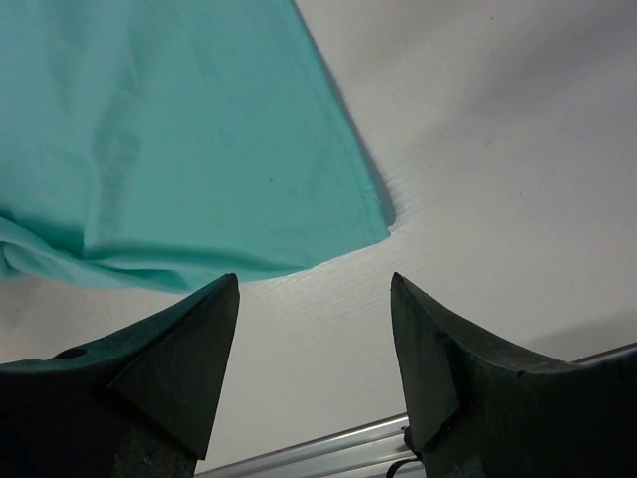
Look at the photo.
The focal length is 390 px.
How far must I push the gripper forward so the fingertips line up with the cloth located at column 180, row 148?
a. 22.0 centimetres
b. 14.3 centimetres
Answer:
b. 14.3 centimetres
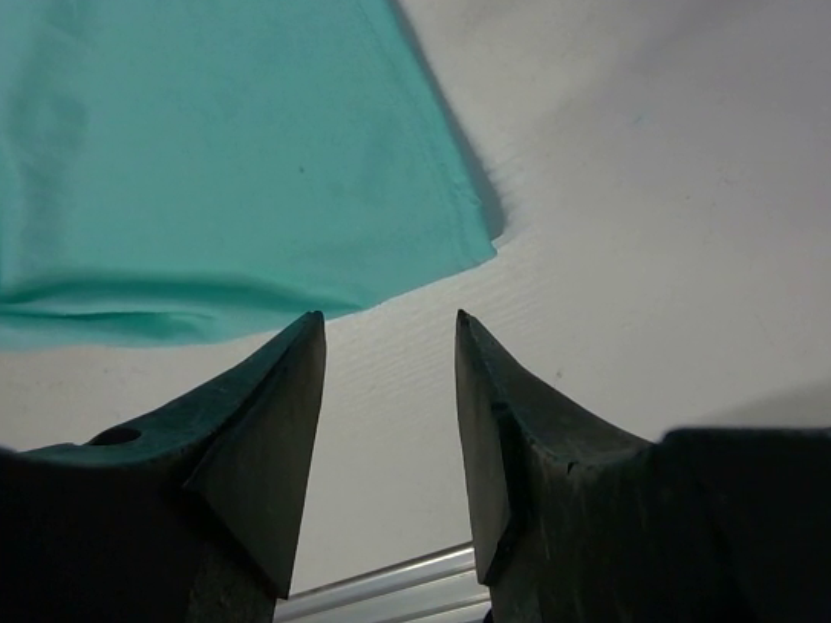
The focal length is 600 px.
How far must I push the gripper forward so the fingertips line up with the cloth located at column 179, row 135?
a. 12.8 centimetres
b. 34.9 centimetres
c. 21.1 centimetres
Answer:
a. 12.8 centimetres
